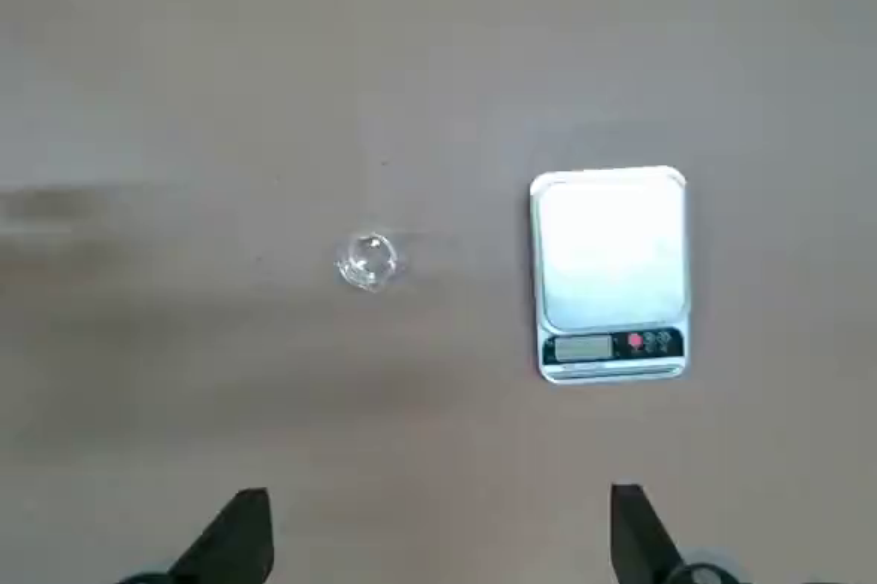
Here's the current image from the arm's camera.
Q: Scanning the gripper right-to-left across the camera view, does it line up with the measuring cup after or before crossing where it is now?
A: after
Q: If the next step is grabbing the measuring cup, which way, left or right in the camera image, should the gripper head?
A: left
